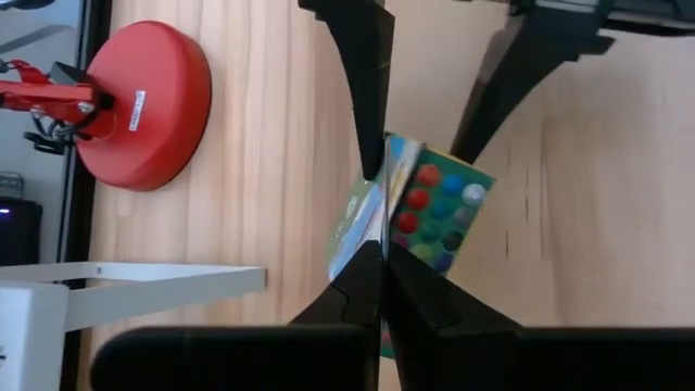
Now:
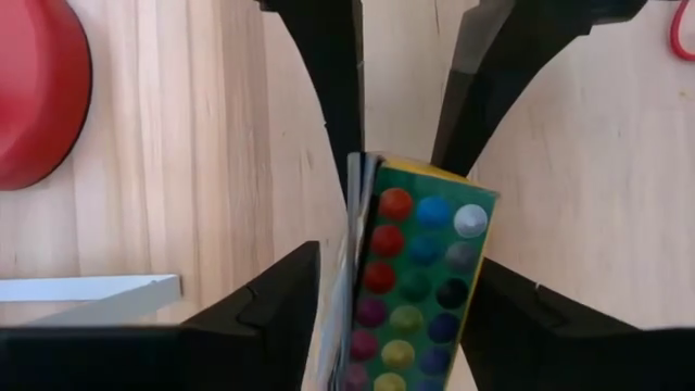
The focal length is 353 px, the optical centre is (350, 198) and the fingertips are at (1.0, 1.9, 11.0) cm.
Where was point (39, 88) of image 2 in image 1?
[174, 112]
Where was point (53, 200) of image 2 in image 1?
[173, 200]
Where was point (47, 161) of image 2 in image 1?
[172, 167]
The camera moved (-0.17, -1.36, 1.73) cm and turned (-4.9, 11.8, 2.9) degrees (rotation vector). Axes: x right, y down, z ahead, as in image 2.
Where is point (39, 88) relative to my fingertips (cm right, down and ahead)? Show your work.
Same point in image 1: (174, 112)
Lens distortion: small, but the parallax is too slight for a reliable depth
Estimated depth: about 20.9 cm
Right of the camera: about -18.7 cm
Down from the camera: about -6.6 cm
Offset = (right, down, depth) - fingertips = (-18.7, -6.6, 20.9) - (1.0, 1.9, 11.0) = (-19.7, -8.5, 9.9) cm
Would closing now pinch that exact spot? no
